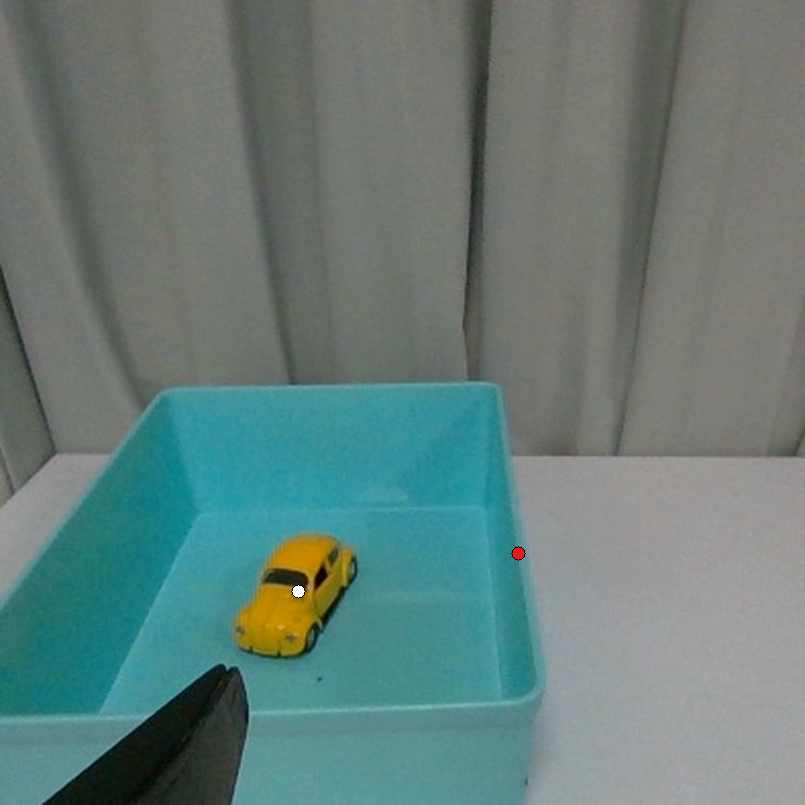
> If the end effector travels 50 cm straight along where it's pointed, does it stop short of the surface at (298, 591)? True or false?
false
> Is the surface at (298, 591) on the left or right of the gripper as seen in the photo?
left
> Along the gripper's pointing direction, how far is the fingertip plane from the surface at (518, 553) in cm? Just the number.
23.9
